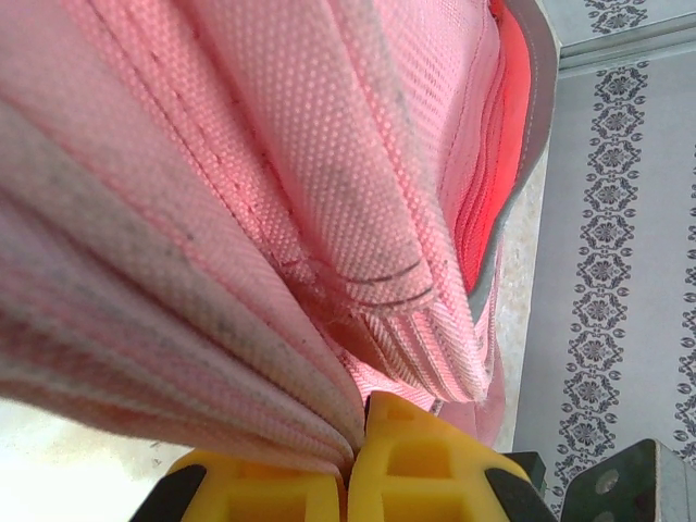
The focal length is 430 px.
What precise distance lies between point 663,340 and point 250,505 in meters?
0.687

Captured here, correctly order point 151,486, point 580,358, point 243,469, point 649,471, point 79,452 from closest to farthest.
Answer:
point 243,469 → point 649,471 → point 79,452 → point 151,486 → point 580,358

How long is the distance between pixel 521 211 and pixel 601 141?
24.9 cm

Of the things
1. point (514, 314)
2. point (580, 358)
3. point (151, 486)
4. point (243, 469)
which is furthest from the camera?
point (580, 358)

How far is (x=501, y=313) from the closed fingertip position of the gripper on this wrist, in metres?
0.470

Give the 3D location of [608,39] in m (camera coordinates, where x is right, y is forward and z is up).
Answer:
(0.422, 0.667, 0.355)

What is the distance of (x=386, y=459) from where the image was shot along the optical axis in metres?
0.068

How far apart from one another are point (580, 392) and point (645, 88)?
0.473 meters

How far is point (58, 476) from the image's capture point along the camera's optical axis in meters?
0.165

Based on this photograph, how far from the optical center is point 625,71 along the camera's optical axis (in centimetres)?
67.2

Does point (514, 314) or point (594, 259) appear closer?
point (514, 314)

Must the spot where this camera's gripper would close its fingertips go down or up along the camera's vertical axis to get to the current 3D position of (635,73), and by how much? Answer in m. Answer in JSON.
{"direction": "up", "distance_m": 0.334}

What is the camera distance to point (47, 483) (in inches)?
6.41

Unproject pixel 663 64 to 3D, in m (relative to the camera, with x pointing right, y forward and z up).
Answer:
(0.490, 0.642, 0.303)

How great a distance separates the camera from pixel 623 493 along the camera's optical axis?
0.450ft

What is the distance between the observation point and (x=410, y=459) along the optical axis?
0.071m

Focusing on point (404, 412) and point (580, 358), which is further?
point (580, 358)

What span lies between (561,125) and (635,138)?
113mm

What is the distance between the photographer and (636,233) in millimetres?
619

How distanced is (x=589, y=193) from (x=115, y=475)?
0.720 metres

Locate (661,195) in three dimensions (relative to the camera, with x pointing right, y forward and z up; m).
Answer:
(0.463, 0.609, 0.100)

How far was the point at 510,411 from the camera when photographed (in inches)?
22.47

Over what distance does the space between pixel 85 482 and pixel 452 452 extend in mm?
172

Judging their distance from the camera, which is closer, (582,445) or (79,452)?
(79,452)

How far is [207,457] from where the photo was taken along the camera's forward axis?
2.59 inches

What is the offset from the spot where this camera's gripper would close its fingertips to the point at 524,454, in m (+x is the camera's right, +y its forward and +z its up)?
(0.085, 0.104, -0.054)

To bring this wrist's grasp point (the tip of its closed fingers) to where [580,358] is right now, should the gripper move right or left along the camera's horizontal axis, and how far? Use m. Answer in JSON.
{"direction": "right", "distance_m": 0.356}
